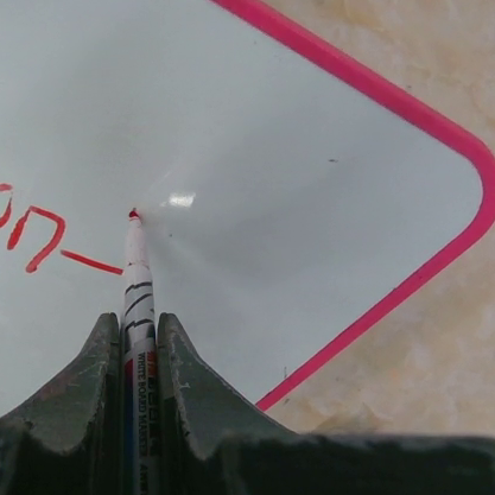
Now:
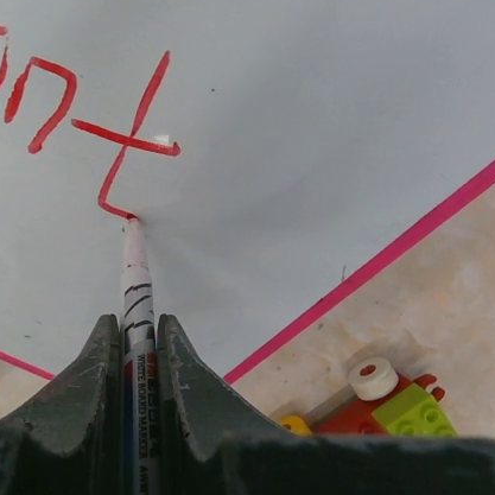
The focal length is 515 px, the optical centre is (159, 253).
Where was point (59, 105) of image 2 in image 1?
[51, 239]
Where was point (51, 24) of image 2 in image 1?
[46, 185]
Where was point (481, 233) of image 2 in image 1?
[427, 316]
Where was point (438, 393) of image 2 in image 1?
hidden
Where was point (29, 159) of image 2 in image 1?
[26, 277]
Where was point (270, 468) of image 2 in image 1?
on the gripper
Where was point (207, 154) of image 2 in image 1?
[168, 279]
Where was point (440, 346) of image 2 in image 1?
[396, 418]
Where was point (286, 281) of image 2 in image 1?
[238, 375]
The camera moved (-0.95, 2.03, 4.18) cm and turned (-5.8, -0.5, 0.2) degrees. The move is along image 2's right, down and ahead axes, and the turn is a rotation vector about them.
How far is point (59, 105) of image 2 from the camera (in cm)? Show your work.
In image 1: (51, 239)
Lens distortion: small
Without the rotation = (51, 239) rotated by (5.8, 0.5, -0.2) degrees = (55, 187)
Disparity in y = 187 − 105 = 82 px
Pixels from centre = 187 − 253 = -66 px
Depth = (focal length × move down − pixels from centre × move ahead) ÷ disparity = (515 × 2.03 − (-66) × 4.18) ÷ 82 = (1045.45 − (-275.88)) ÷ 82 = 1321.33 ÷ 82 = 16.1 cm
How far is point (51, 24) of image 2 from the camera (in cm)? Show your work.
In image 1: (46, 185)
Lens distortion: small
Without the rotation = (46, 185) rotated by (5.8, 0.5, -0.2) degrees = (48, 132)
Disparity in y = 132 − 24 = 108 px
Pixels from centre = 132 − 253 = -121 px
Depth = (focal length × move down − pixels from centre × move ahead) ÷ disparity = (515 × 2.03 − (-121) × 4.18) ÷ 108 = (1045.45 − (-505.78)) ÷ 108 = 1551.23 ÷ 108 = 14.4 cm
